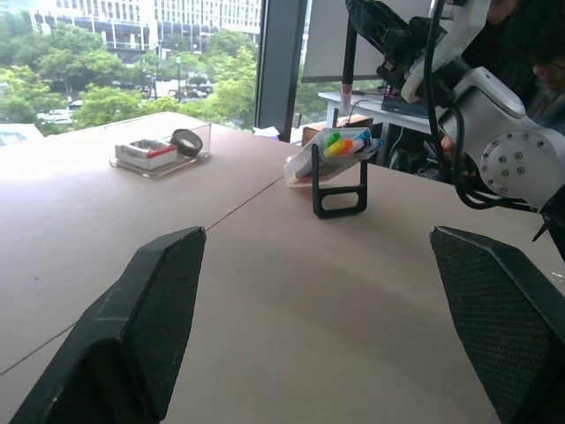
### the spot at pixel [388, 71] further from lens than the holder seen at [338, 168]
No.

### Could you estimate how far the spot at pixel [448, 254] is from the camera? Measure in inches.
4 in.

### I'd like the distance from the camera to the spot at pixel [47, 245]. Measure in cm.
33 cm.

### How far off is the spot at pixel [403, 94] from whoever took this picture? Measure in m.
0.28 m.

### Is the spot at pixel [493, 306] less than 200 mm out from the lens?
Yes.

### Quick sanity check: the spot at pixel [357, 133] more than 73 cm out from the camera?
No.

